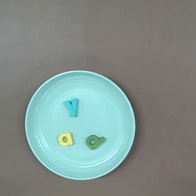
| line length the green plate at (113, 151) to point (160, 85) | 150 millimetres |
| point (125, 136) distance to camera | 535 millimetres |
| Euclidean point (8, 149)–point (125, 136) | 227 millimetres |
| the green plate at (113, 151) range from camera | 544 millimetres |
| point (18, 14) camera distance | 560 millimetres |
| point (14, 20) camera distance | 562 millimetres |
